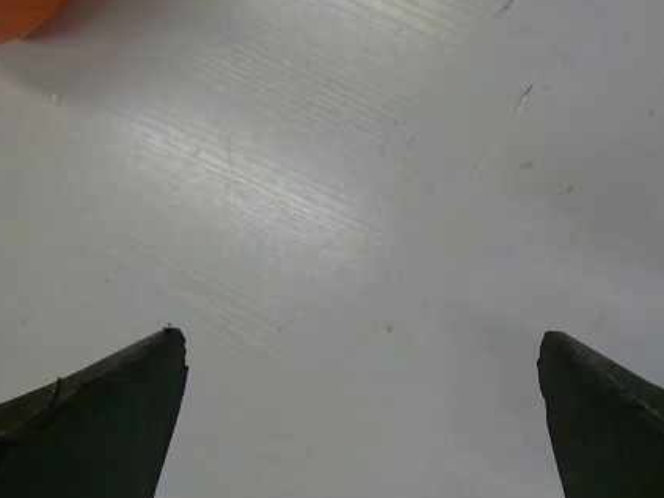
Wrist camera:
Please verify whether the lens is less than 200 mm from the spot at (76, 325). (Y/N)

N

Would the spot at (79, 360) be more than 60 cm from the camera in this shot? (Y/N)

N

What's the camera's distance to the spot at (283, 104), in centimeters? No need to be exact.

29 cm

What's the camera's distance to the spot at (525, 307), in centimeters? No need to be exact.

27 cm

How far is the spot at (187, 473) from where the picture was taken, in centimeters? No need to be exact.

36 cm

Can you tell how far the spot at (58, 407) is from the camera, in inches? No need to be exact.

4 in

